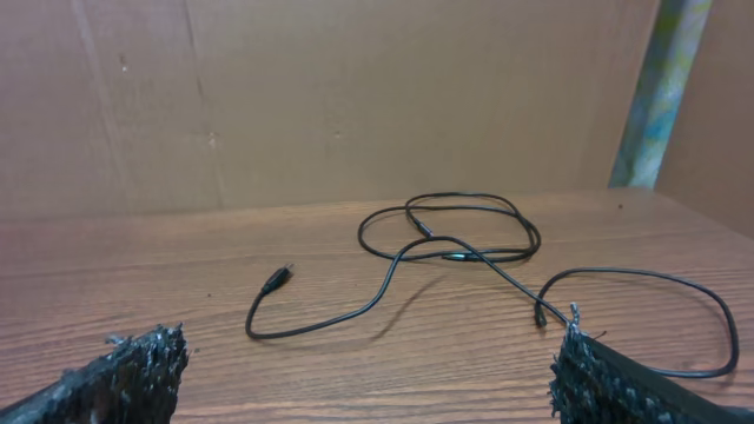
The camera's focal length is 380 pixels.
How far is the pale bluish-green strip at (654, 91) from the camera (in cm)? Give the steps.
Real size ≈ 7.7 cm
Endpoints: (636, 86), (680, 99)
Size in the image = sqrt((680 - 636)^2 + (99 - 86)^2) = 46 px
Depth = focal length * real size / size in the image = 380 * 7.7 / 46 = 63.6 cm
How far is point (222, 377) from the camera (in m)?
0.32
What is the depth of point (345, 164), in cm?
61.5
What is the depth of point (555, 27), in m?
0.56
